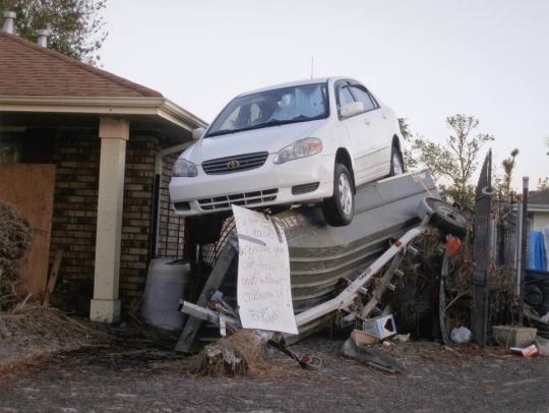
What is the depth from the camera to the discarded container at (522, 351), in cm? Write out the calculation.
Opposite edges: (511, 351), (537, 347)
Physical size parallel to the image plane ≈ 30.1 cm
Size in the image = sqrt((537 - 511)^2 + (351 - 347)^2) = 26 px
Focal length ≈ 680 px
Distance = focal length * physical size / size in the image = 680 * 30.1 / 26 = 787.2 cm
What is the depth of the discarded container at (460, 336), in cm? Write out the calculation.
Opposite edges: (450, 335), (472, 335)
Physical size parallel to the image plane ≈ 26.0 cm
Size in the image = 472 - 450 = 22 px
Distance = focal length * physical size / size in the image = 680 * 26.0 / 22 = 803.6 cm
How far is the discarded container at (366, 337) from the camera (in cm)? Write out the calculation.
Opposite edges: (350, 335), (378, 341)
Physical size parallel to the image plane ≈ 31.6 cm
Size in the image = sqrt((378 - 350)^2 + (341 - 335)^2) = 29 px
Distance = focal length * physical size / size in the image = 680 * 31.6 / 29 = 741.0 cm
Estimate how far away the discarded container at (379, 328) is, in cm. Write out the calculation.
Opposite edges: (363, 330), (394, 321)
Physical size parallel to the image plane ≈ 37.0 cm
Size in the image = sqrt((394 - 363)^2 + (330 - 321)^2) = 32 px
Distance = focal length * physical size / size in the image = 680 * 37.0 / 32 = 786.2 cm
